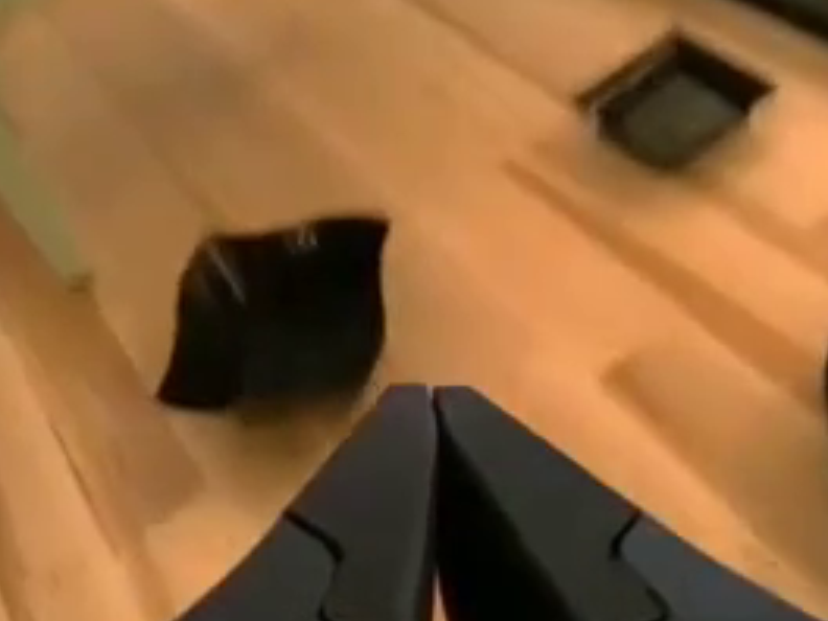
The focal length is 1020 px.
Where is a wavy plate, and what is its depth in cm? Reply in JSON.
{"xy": [277, 312], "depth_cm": 41.2}
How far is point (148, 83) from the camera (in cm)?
57.6
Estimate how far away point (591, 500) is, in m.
0.08
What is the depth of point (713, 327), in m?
0.36
